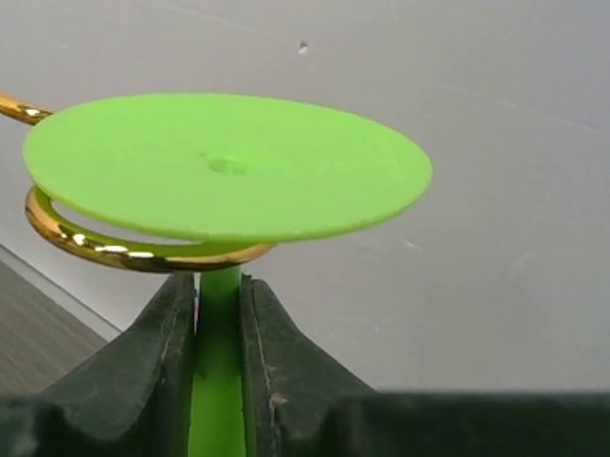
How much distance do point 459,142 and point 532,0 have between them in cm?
6.3

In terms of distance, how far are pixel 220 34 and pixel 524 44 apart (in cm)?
16.0

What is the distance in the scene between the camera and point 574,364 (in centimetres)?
29.3

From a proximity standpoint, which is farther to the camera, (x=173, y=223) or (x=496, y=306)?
(x=496, y=306)

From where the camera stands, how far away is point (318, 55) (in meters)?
0.32

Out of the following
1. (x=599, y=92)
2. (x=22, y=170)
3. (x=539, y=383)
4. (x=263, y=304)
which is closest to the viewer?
(x=263, y=304)

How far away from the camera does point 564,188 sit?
274 millimetres

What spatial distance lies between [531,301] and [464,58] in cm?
10.8

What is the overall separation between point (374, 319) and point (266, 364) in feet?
0.85

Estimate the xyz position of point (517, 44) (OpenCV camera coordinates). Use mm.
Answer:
(83, -73, 267)

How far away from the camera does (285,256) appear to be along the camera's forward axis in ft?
1.22

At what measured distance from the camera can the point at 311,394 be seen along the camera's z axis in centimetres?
8.2

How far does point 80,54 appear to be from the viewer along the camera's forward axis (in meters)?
0.42

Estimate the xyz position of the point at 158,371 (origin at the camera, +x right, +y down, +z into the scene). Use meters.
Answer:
(-0.020, 0.020, 0.088)

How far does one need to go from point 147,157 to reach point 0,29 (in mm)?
431

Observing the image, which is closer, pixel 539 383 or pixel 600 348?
pixel 600 348

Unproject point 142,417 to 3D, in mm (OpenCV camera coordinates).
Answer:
(-17, 20, 68)

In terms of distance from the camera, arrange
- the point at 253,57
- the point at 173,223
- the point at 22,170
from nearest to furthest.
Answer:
the point at 173,223 < the point at 253,57 < the point at 22,170

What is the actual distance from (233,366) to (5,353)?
35.9 centimetres

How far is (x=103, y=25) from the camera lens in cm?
40.1

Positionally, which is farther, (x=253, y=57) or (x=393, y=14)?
(x=253, y=57)

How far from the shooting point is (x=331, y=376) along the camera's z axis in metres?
0.09

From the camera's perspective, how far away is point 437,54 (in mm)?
286
